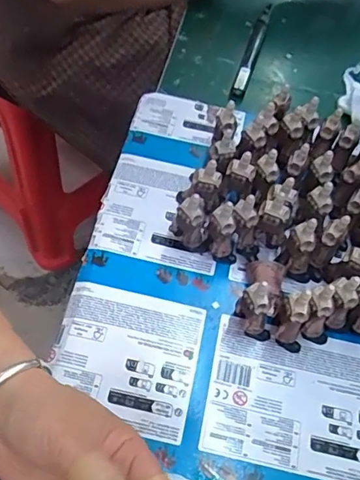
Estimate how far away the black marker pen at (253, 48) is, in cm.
53.5
